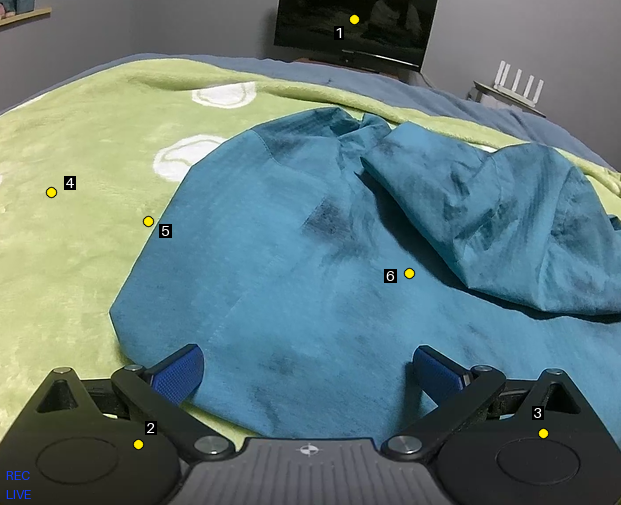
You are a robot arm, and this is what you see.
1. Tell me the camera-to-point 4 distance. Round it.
Maybe 10 in.
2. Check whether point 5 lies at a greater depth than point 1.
no
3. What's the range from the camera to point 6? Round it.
Depth: 9 in.
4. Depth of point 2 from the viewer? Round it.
Its depth is about 2 in.
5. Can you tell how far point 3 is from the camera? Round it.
Its depth is about 2 in.
